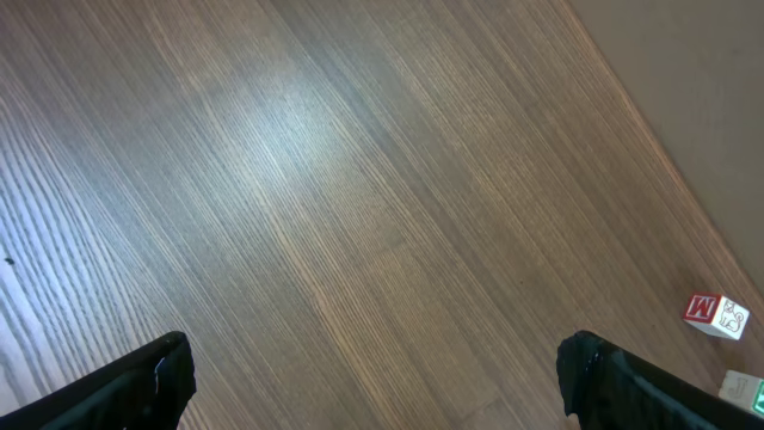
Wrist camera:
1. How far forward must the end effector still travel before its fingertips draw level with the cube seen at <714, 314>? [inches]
8.0 in
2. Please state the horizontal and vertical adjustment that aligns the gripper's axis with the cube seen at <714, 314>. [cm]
right 30.0 cm, down 16.1 cm
